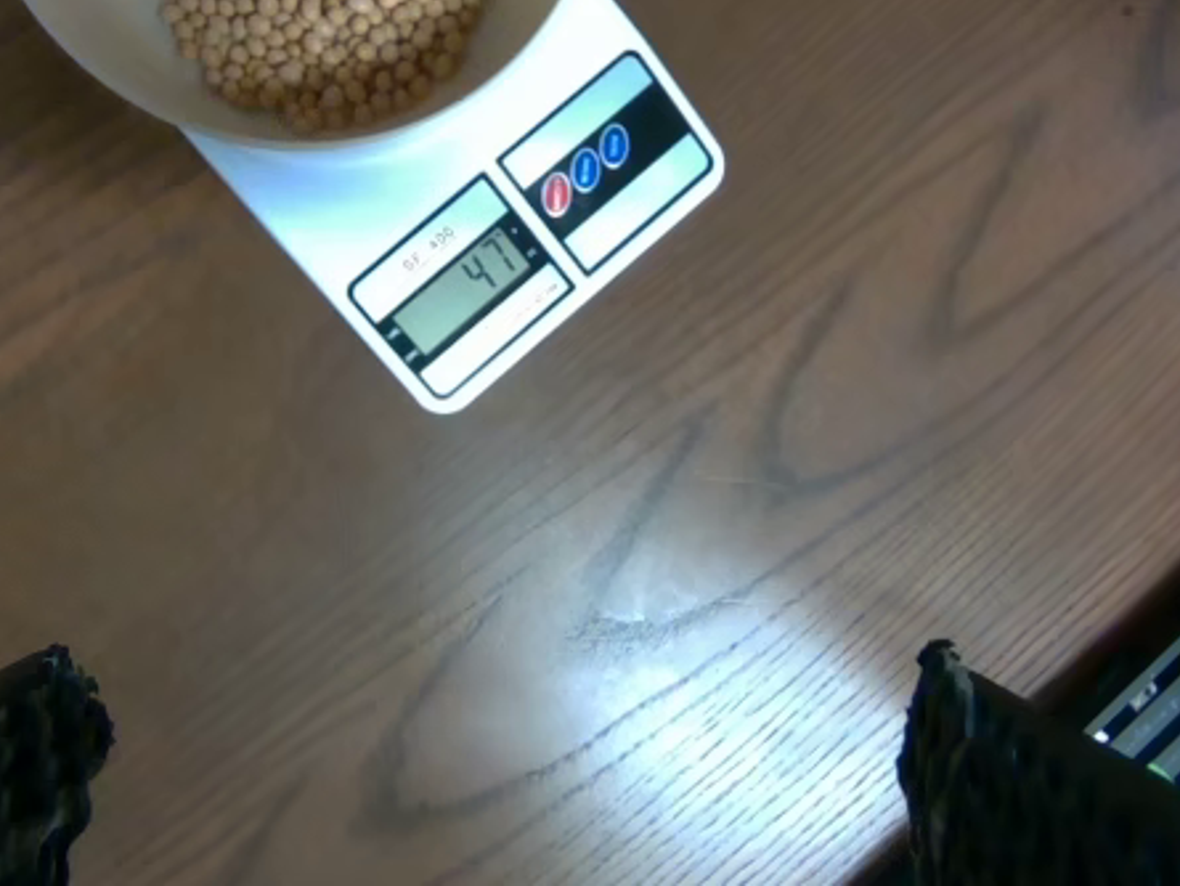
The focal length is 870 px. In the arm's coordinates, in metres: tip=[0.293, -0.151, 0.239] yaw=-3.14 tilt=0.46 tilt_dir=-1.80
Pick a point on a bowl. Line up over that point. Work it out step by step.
Bowl: pixel (110, 64)
Where the gripper would land: (435, 489)
Offset right in the picture ≈ -0.094 m
Offset up in the picture ≈ 0.125 m
Picture right, in the arm's axes = (cos(yaw), sin(yaw)) = (cos(-3.14), sin(-3.14)) = (-1.000, -0.002)
Picture up, in the arm's axes = (-sin(yaw), cos(yaw)) = (0.002, -1.000)
Move = offset right × picture right + offset up × picture up = -0.094 × (-1.000, -0.002) + 0.125 × (0.002, -1.000) = (0.094, -0.125) m
Target = tip + move = (0.293, -0.151) + (0.094, -0.125) = (0.387, -0.276) m
Length of the move = √(0.094² + (-0.125)²) = 0.156 m
Lined up before the move (within 0.02 m)? 0.156 ≥ 0.02, so no
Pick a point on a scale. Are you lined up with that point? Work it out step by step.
Scale: pixel (637, 197)
Where the gripper would land: (435, 489)
Offset right in the picture ≈ 0.074 m
Offset up in the picture ≈ 0.113 m
Picture right, in the arm's axes = (cos(yaw), sin(yaw)) = (cos(-3.14), sin(-3.14)) = (-1.000, -0.002)
Picture up, in the arm's axes = (-sin(yaw), cos(yaw)) = (0.002, -1.000)
Move = offset right × picture right + offset up × picture up = 0.074 × (-1.000, -0.002) + 0.113 × (0.002, -1.000) = (-0.074, -0.113) m
Target = tip + move = (0.293, -0.151) + (-0.074, -0.113) = (0.219, -0.264) m
Length of the move = √((-0.074)² + (-0.113)²) = 0.135 m
Lined up (within 0.02 m)? 0.135 ≥ 0.02, so no
